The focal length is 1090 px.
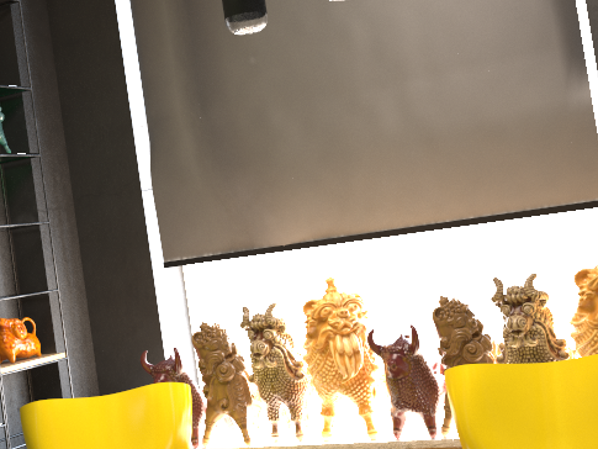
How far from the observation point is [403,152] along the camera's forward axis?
4.85 metres

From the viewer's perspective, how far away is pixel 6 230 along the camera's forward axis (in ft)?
17.8

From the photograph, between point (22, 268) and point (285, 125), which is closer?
point (285, 125)

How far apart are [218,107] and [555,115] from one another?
1601 millimetres

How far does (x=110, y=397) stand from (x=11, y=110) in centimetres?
195

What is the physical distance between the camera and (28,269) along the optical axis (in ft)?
17.9

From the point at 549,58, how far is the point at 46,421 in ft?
8.16

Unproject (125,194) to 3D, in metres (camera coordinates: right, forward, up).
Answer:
(-0.89, 5.52, 0.15)

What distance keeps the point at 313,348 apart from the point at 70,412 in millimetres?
971

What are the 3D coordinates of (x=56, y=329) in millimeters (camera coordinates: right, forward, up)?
(-1215, 5419, -527)

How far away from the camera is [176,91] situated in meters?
5.36

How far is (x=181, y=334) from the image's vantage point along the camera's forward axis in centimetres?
563

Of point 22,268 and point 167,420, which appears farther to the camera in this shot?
point 22,268

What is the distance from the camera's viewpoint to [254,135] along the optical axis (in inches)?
203

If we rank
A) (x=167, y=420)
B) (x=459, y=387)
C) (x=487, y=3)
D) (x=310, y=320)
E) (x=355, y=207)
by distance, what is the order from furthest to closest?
(x=355, y=207) > (x=487, y=3) > (x=310, y=320) > (x=167, y=420) > (x=459, y=387)

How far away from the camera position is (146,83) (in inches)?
215

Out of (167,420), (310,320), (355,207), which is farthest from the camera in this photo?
(355,207)

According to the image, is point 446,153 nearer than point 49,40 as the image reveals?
Yes

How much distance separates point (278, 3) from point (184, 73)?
617 millimetres

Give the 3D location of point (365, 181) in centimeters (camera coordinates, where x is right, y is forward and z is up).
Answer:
(30, 494, 19)

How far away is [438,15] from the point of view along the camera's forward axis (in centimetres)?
476

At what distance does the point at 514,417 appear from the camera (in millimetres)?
3371

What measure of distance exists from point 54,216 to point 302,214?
1.34 metres
